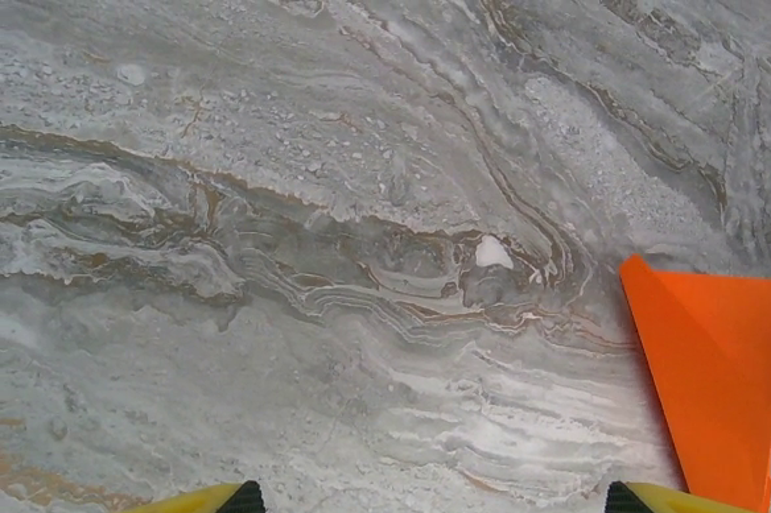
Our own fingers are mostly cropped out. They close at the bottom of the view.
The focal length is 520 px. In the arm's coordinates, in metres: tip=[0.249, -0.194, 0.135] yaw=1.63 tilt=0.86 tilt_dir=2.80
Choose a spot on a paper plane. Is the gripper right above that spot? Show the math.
Paper plane: pixel (718, 383)
Going straight down, the gripper lands at: (304, 501)
Gap right in the image ≈ 0.199 m
Gap up in the image ≈ 0.055 m
Image right, in the arm's axes = (cos(yaw), sin(yaw)) = (cos(1.63), sin(1.63)) = (-0.059, 0.998)
Image up, in the arm's axes = (-sin(yaw), cos(yaw)) = (-0.998, -0.059)
Move = gap right × image right + gap up × image up = 0.199 × (-0.059, 0.998) + 0.055 × (-0.998, -0.059) = (-0.067, 0.195) m
New position = tip + move = (0.249, -0.194) + (-0.067, 0.195) = (0.182, 0.001) m
Distance to move = √((-0.067)² + 0.195²) = 0.206 m
Lined up (within 0.02 m)? 0.206 ≥ 0.02, so no
